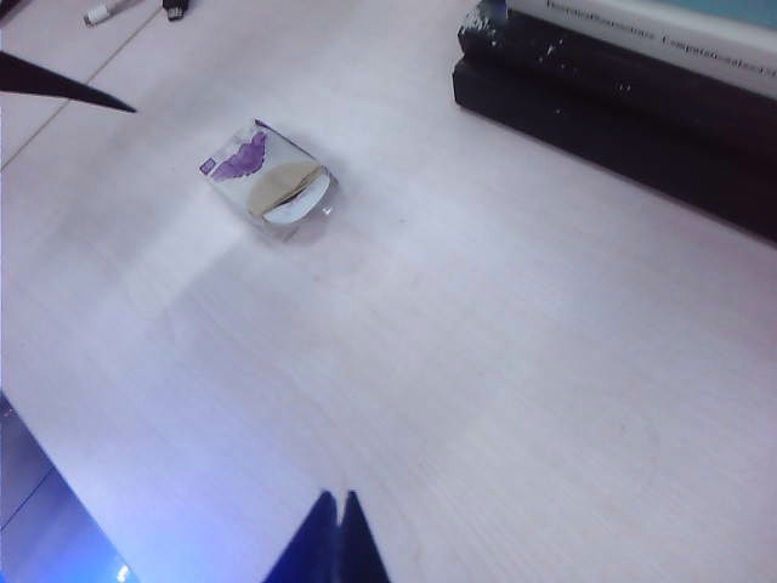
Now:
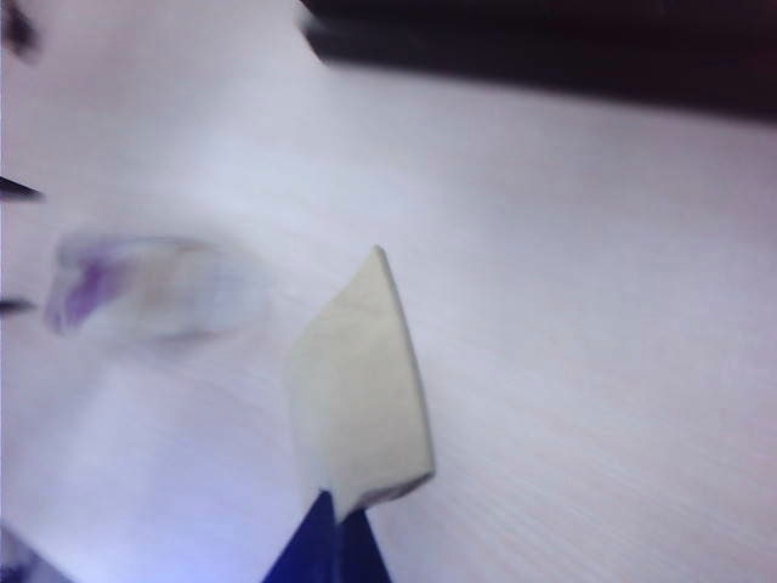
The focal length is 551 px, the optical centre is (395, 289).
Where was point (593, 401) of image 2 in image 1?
[652, 503]
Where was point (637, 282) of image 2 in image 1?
[721, 406]
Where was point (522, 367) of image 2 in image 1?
[591, 450]
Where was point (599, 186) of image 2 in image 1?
[704, 309]
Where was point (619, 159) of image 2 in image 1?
[729, 291]
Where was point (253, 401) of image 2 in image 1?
[319, 401]
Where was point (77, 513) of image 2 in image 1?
[115, 453]
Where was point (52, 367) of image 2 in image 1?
[133, 311]
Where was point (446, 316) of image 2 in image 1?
[528, 380]
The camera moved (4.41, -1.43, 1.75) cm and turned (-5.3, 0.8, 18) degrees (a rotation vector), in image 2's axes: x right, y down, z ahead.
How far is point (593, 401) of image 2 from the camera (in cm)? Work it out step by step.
In image 1: (652, 503)
Lens distortion: small
Corrected for the turn = (652, 503) rotated by (5.3, -0.8, -18) degrees = (681, 361)
Disparity in x = 681 − 593 = 88 px
Pixels from centre = 681 − 395 = 286 px
Depth = (focal length × move right − pixels from centre × move ahead) ÷ disparity = (551 × 4.41 − 286 × 1.75) ÷ 88 = (2429.91 − 500.5) ÷ 88 = 1929.41 ÷ 88 = 21.9 cm
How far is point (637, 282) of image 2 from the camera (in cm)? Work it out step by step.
In image 1: (721, 406)
Lens distortion: small
Corrected for the turn = (721, 406) rotated by (5.3, -0.8, -18) degrees = (721, 251)
Disparity in x = 721 − 637 = 84 px
Pixels from centre = 721 − 395 = 326 px
Depth = (focal length × move right − pixels from centre × move ahead) ÷ disparity = (551 × 4.41 − 326 × 1.75) ÷ 84 = (2429.91 − 570.5) ÷ 84 = 1859.41 ÷ 84 = 22.1 cm
